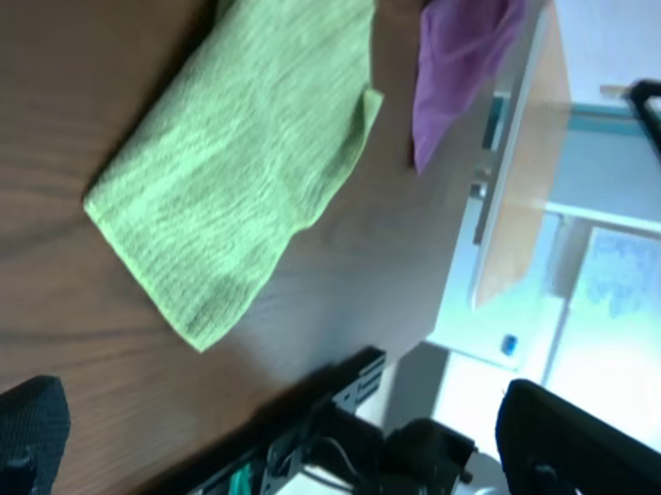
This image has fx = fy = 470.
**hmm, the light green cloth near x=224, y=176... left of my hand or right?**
Left

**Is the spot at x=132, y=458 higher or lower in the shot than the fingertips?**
Lower

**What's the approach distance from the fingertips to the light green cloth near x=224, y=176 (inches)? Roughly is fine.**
9 in

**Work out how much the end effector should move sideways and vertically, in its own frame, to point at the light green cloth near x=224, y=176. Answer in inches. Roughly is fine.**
Left: 1 in, down: 1 in

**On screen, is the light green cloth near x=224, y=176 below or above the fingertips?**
Above

